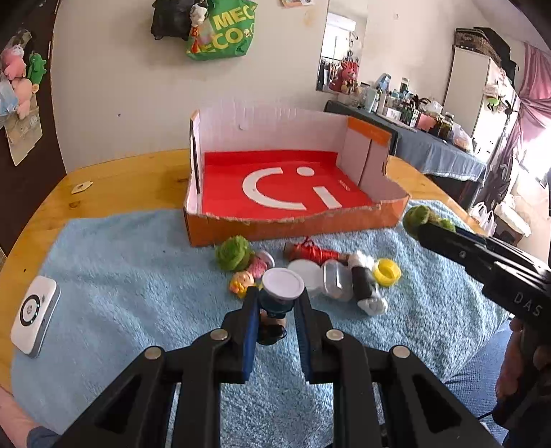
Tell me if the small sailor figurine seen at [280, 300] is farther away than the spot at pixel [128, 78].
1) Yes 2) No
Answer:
2) No
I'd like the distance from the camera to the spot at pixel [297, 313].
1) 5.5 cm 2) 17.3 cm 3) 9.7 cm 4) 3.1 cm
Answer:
3) 9.7 cm
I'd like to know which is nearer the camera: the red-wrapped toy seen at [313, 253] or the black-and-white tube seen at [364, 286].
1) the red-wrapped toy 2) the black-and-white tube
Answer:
2) the black-and-white tube
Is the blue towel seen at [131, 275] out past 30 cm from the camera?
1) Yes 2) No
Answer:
2) No
